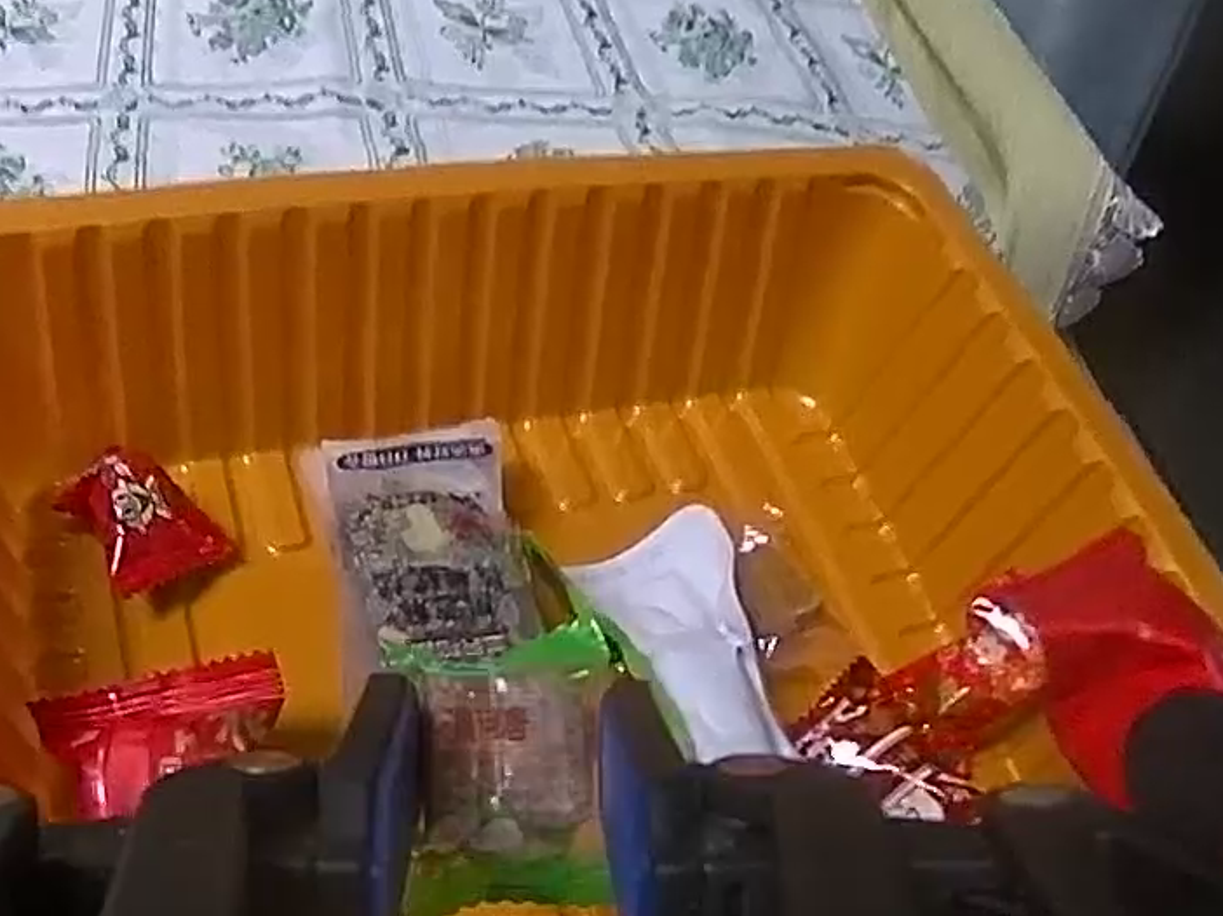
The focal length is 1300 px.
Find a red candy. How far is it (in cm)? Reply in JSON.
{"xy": [138, 519], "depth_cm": 27.7}
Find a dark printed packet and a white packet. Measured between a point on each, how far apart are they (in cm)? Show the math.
Dark printed packet: at (425, 554), depth ≈ 27.7 cm
White packet: at (701, 624), depth ≈ 27.8 cm
Difference across the image ≈ 6.2 cm
Depth difference = 27.8 − 27.7 = 0.1 cm
Straight-line distance = √(difference across the image² + depth difference²) = √(6.2² + 0.1²) = 6.2 cm
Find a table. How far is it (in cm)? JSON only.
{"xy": [239, 23], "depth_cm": 44.9}
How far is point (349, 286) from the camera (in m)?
0.301
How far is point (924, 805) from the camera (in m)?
0.261
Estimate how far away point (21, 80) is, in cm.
41.0
